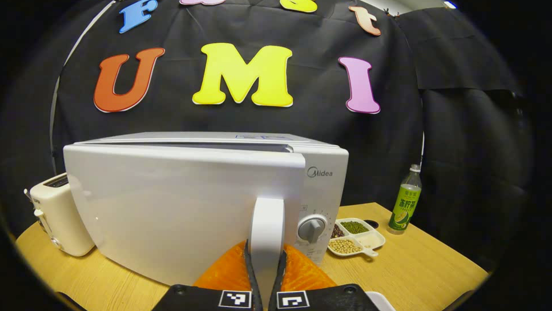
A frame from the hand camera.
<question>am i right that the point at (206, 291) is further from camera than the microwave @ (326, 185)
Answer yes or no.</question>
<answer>No.</answer>
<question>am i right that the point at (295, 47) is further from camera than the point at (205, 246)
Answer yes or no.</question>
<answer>Yes.</answer>
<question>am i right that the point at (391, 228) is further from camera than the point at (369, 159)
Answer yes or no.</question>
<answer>No.</answer>
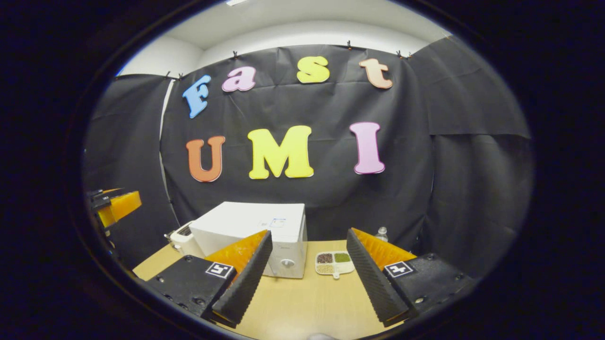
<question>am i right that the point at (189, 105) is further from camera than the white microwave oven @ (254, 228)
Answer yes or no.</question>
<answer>Yes.</answer>
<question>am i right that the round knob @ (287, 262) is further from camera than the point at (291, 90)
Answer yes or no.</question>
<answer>No.</answer>
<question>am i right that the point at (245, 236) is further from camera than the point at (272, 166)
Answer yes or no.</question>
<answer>No.</answer>
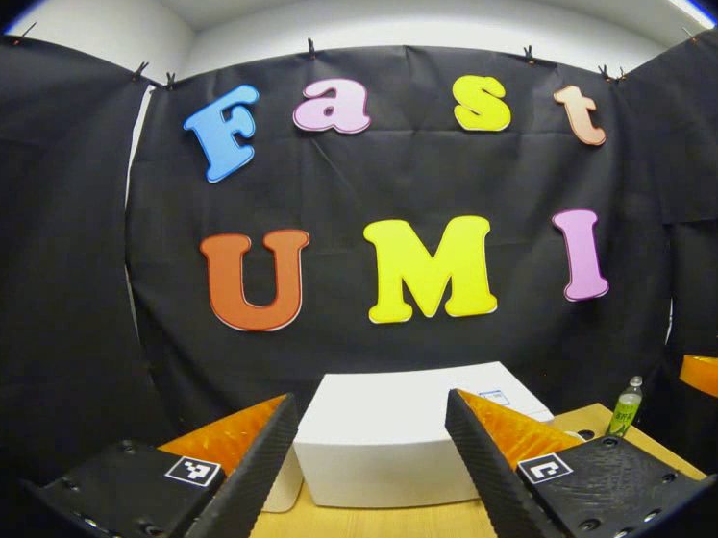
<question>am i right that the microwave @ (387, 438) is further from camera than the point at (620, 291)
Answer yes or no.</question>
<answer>No.</answer>
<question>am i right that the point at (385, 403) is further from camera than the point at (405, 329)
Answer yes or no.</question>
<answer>No.</answer>
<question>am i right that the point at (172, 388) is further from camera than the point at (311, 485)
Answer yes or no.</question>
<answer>Yes.</answer>
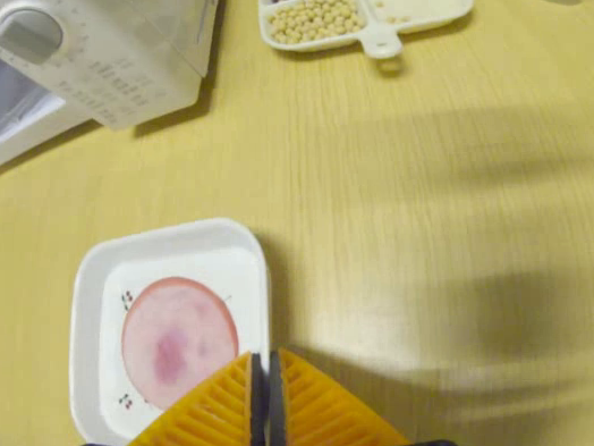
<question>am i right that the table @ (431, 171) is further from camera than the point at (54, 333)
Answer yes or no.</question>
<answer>No.</answer>
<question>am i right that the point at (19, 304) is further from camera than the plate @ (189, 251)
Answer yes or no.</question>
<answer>Yes.</answer>
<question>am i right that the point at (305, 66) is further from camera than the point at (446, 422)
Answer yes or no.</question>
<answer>Yes.</answer>
